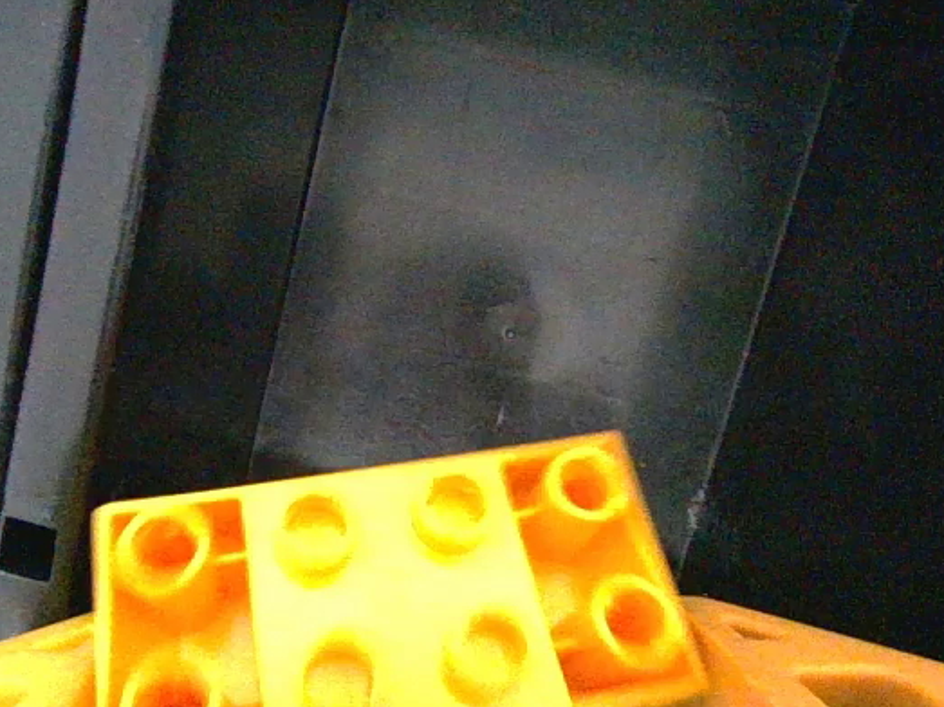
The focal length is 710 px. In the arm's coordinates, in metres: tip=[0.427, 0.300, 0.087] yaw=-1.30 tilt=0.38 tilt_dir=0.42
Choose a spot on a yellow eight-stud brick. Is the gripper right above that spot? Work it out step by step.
Yellow eight-stud brick: at (387, 633)
Going straight down, the gripper lands at: (407, 641)
Gap right in the picture ~ -0.001 m
Gap up in the picture ~ 0.012 m
Picture right, in the arm's axes = (cos(yaw), sin(yaw)) = (cos(-1.30), sin(-1.30)) = (0.267, -0.964)
Picture up, in the arm's axes = (-sin(yaw), cos(yaw)) = (0.964, 0.267)
Move = gap right * picture right + gap up * picture up = -0.001 * (0.267, -0.964) + 0.012 * (0.964, 0.267) = (0.011, 0.004) m
New position = tip + move = (0.427, 0.300) + (0.011, 0.004) = (0.438, 0.304) m
Distance to move = sqrt(0.011**2 + 0.004**2) = 0.012 m
Lined up (within 0.02 m)? 0.012 < 0.02, so yes
